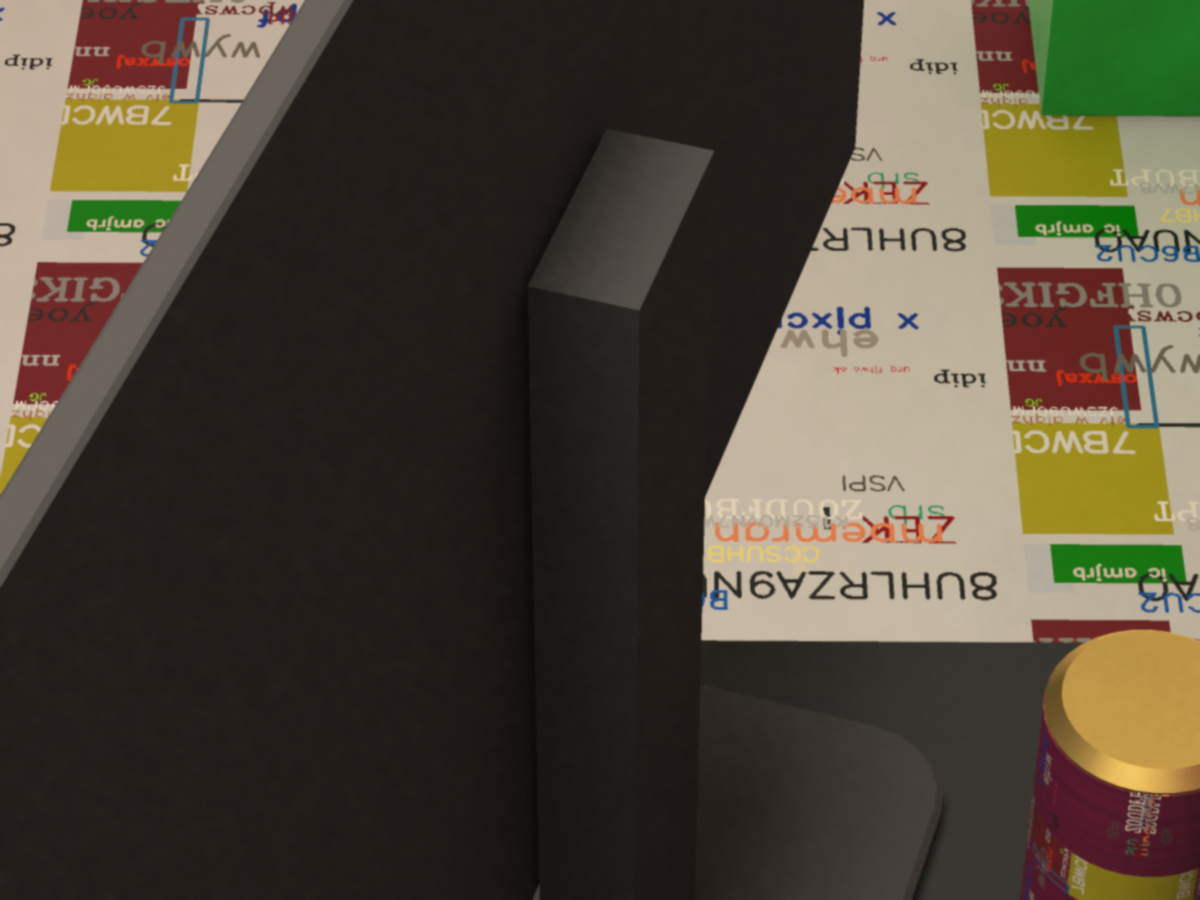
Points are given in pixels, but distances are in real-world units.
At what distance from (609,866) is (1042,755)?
0.361 feet

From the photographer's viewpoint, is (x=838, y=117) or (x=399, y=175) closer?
(x=399, y=175)

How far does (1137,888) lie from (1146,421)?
4.374ft

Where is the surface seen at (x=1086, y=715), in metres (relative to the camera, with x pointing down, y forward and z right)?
(0.064, 0.918, 0.117)

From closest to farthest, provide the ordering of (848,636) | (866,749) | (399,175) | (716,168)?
(399,175) → (716,168) → (866,749) → (848,636)

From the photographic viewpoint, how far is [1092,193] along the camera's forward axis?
2.392 metres

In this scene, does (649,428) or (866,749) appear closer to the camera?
(649,428)

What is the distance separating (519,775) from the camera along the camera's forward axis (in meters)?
0.912

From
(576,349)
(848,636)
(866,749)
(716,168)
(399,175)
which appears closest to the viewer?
(399,175)

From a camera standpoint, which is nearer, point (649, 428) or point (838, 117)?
point (649, 428)

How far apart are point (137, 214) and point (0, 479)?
0.793 ft

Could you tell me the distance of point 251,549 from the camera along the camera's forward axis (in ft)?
2.202

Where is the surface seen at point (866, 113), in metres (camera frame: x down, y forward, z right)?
(-0.217, 2.449, 0.172)

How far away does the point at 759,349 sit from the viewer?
3.566 ft

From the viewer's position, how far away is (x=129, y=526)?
607 millimetres

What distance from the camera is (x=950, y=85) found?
2469 mm

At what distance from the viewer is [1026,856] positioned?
3.163ft

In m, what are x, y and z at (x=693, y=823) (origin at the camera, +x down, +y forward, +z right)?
(0.098, 1.001, 0.025)

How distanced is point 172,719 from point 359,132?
0.111 m

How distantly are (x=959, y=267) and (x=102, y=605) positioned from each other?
1771 millimetres

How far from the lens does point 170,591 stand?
2.079 feet

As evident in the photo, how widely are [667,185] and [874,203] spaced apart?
1.562m

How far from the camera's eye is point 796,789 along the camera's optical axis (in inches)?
41.89
